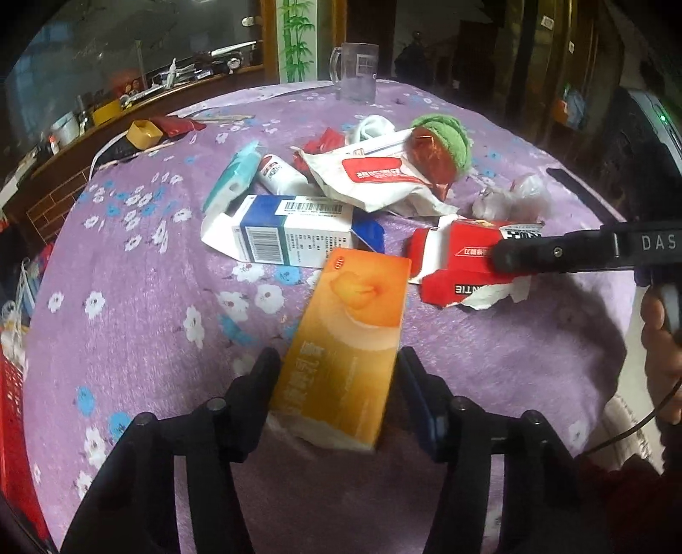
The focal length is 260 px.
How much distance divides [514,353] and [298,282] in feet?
0.479

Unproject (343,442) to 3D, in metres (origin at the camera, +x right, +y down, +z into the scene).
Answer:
(0.002, 0.064, 0.093)

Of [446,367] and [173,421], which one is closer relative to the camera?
[173,421]

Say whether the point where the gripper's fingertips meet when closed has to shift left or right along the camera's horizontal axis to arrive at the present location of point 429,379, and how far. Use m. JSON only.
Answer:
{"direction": "right", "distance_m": 0.034}

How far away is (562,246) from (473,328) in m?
0.075

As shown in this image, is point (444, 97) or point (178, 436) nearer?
point (178, 436)

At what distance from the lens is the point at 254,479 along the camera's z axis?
93 millimetres

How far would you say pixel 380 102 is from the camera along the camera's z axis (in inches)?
19.72

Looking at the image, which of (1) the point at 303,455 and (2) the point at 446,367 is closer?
(1) the point at 303,455

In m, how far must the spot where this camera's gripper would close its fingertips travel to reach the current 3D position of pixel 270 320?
0.047

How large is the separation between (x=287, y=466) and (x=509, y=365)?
134 mm

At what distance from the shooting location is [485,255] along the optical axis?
132mm

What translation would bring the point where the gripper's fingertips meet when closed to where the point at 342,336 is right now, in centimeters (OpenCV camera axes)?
(0.2, -1.2, -1.5)

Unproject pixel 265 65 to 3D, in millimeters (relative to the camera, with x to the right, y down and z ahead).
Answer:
(-245, -731, 617)

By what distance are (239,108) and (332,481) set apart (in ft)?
2.176

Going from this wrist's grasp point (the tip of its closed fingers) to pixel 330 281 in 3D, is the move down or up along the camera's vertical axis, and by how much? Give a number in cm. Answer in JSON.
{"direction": "up", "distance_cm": 3.7}

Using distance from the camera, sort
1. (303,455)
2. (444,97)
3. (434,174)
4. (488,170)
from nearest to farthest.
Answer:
1. (303,455)
2. (434,174)
3. (488,170)
4. (444,97)

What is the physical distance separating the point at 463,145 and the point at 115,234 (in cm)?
38.4

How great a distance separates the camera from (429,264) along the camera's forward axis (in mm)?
152

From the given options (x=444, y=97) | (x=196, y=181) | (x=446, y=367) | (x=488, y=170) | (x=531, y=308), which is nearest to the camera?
(x=446, y=367)

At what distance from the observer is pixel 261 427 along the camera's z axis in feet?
0.263

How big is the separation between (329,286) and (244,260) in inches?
3.00

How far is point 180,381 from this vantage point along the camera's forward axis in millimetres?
122

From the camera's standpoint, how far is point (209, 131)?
379mm

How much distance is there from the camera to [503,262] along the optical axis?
0.118 m

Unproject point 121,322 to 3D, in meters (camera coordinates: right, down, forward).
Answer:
(-0.158, 0.027, 0.141)

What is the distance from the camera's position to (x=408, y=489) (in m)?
0.091
